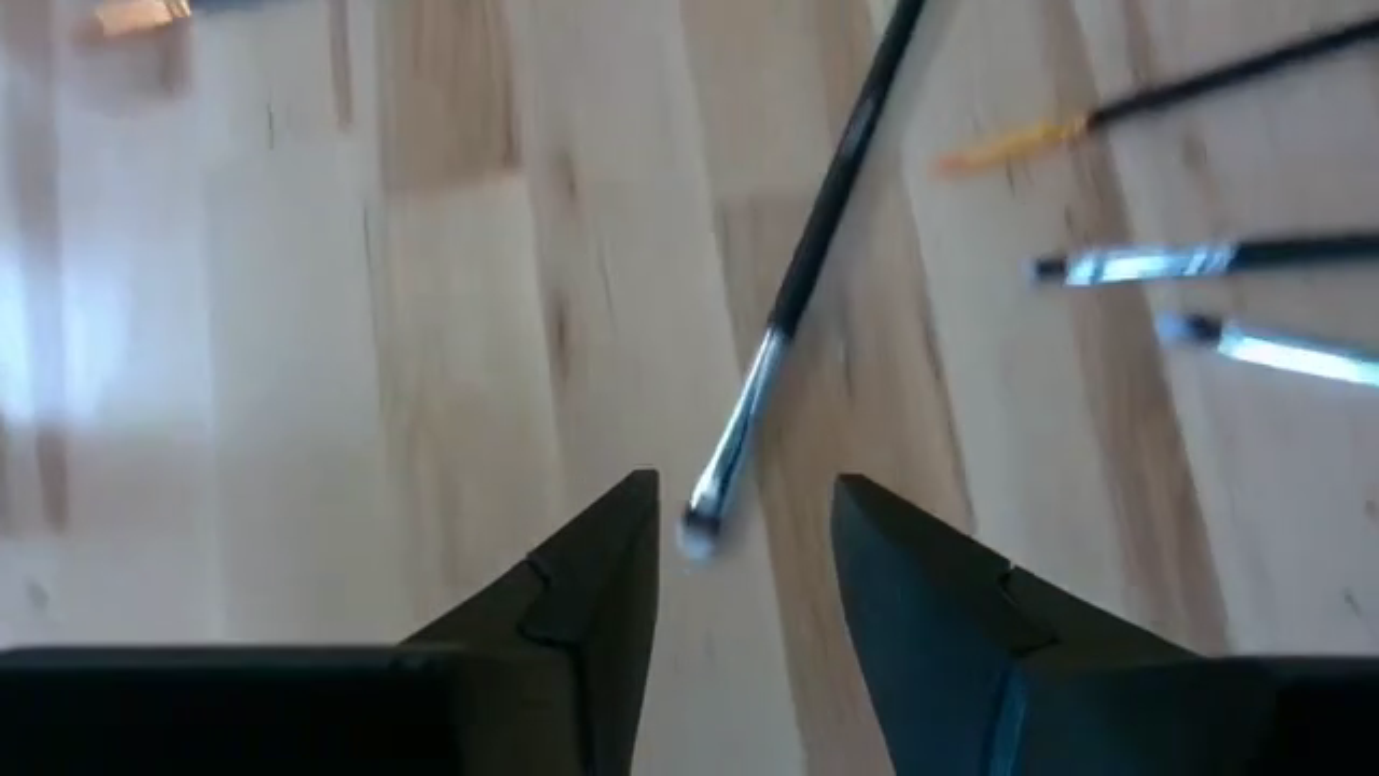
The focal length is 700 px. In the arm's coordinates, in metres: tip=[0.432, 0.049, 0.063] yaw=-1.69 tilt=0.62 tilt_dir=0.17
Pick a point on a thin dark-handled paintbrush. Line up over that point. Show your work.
Thin dark-handled paintbrush: pixel (802, 257)
Spot straight below the gripper: (783, 528)
Offset right in the image ≈ 0.007 m
Offset up in the image ≈ 0.058 m
Image right, in the arm's axes = (cos(yaw), sin(yaw)) = (cos(-1.69), sin(-1.69)) = (-0.119, -0.993)
Image up, in the arm's axes = (-sin(yaw), cos(yaw)) = (0.993, -0.119)
Move = offset right × image right + offset up × image up = 0.007 × (-0.119, -0.993) + 0.058 × (0.993, -0.119) = (0.057, -0.014) m
Goal = tip + move = (0.432, 0.049) + (0.057, -0.014) = (0.489, 0.035) m
Distance to move = √(0.057² + (-0.014)²) = 0.059 m
Lined up to begin with (within 0.02 m)? 0.059 ≥ 0.02, so no
